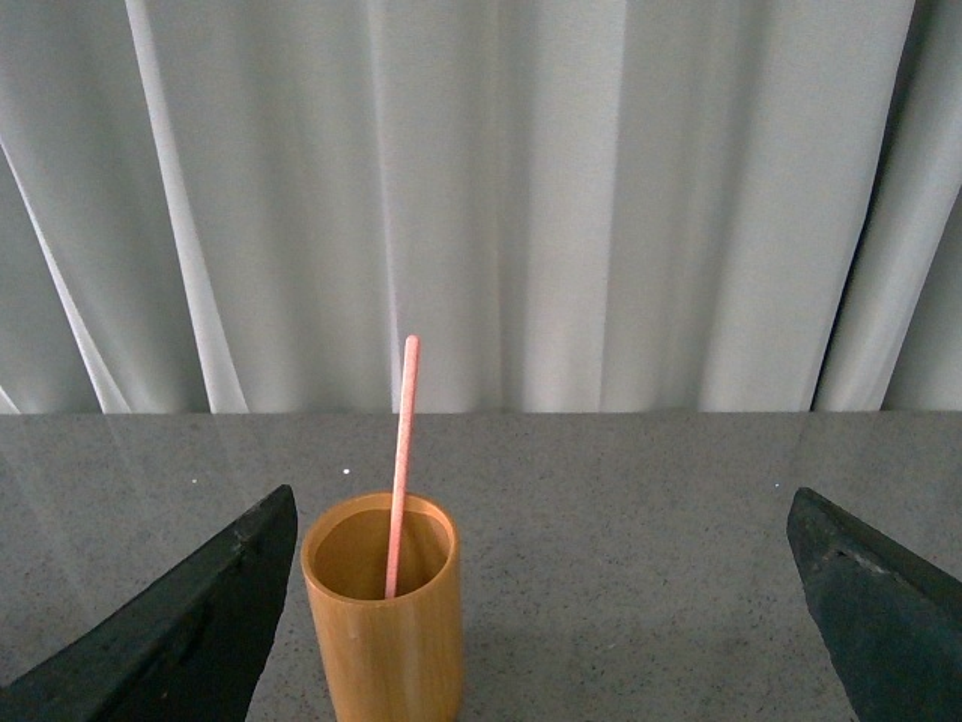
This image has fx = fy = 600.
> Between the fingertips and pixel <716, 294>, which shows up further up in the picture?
In the picture, pixel <716, 294> appears further up.
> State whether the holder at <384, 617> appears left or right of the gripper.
Left for the holder at <384, 617>.
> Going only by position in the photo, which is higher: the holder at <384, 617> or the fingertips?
In the photo, the fingertips appear higher than the holder at <384, 617>.
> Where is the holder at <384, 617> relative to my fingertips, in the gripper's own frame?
You'd move 5.4 cm left, 16.7 cm down and 10.4 cm forward.
